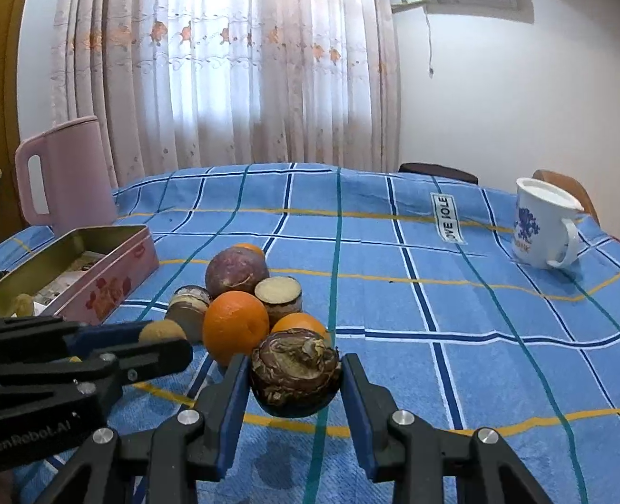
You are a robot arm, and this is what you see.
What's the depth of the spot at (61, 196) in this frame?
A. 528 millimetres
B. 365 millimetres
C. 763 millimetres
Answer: B.
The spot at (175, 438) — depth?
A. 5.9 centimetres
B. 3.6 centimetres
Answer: A.
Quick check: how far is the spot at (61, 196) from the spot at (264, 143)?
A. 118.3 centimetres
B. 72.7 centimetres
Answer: A.
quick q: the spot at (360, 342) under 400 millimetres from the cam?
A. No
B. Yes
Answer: B.
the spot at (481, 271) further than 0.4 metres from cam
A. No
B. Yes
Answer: A.
